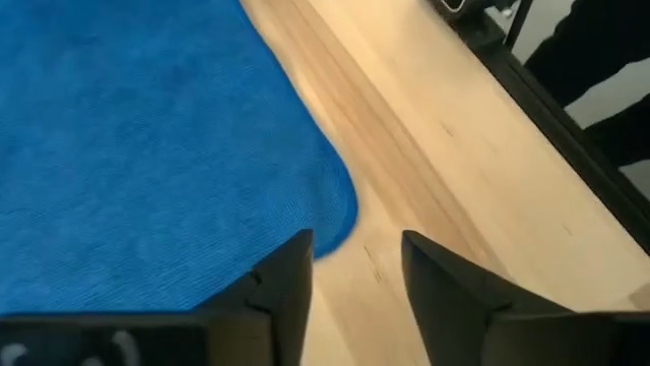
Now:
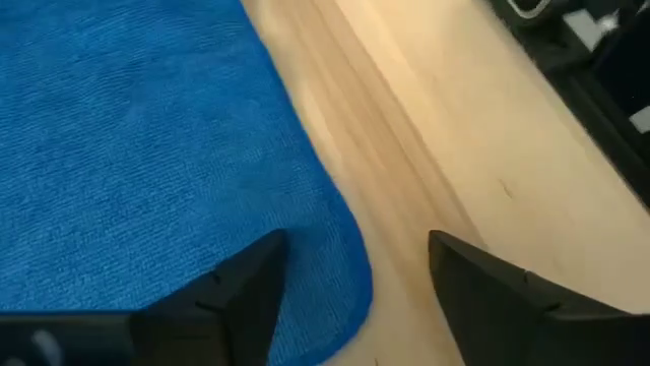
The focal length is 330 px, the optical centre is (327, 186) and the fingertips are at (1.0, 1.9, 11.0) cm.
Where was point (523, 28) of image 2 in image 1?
[456, 21]
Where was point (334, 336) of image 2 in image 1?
[332, 237]
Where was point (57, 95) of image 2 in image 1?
[124, 92]
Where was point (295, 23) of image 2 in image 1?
[287, 26]
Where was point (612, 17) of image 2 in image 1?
[509, 8]
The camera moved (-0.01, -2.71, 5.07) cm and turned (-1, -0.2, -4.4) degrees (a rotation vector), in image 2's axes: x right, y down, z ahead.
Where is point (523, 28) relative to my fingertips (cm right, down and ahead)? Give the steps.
Same point in image 1: (456, 21)
Lens distortion: small
Without the rotation = (456, 21) rotated by (1, 0.2, 4.4) degrees = (471, 24)
Shift in x = 471 − 523 = -52 px
Pixels from centre = 471 − 327 = 144 px
Depth = (focal length × move right − pixels from centre × move ahead) ÷ shift = (330 × (-0.01) − 144 × 5.07) ÷ (-52) = (-3.3 − 730.08) ÷ (-52) = -733.38 ÷ (-52) = 14.1 cm
Right of the camera = (x − centre x) × depth ÷ focal length = (523 − 327) × 14.1 ÷ 330 = 8.4 cm
Down from the camera = (y − centre y) × depth ÷ focal length = (28 − 186) × 14.1 ÷ 330 = -6.8 cm
Offset = (right, down, depth) − fingertips = (8.4, -6.8, 14.1) − (1.0, 1.9, 11.0) = (7.4, -8.7, 3.1) cm
Between the fingers? no
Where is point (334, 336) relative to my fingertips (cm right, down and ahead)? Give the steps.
Same point in image 1: (332, 237)
Lens distortion: small
Without the rotation = (332, 237) rotated by (1, 0.2, 4.4) degrees = (329, 231)
Shift in y = 231 − 336 = -105 px
Pixels from centre = 231 − 186 = 45 px
Depth = (focal length × move down − pixels from centre × move ahead) ÷ shift = (330 × (-2.71) − 45 × 5.07) ÷ (-105) = (-894.3 − 228.15) ÷ (-105) = -1122.45 ÷ (-105) = 10.7 cm
Right of the camera = (x − centre x) × depth ÷ focal length = (334 − 327) × 10.7 ÷ 330 = 0.2 cm
Down from the camera = (y − centre y) × depth ÷ focal length = (336 − 186) × 10.7 ÷ 330 = 4.9 cm
Offset = (right, down, depth) − fingertips = (0.2, 4.9, 10.7) − (1.0, 1.9, 11.0) = (-0.8, 3.0, -0.3) cm
Between the fingers? no
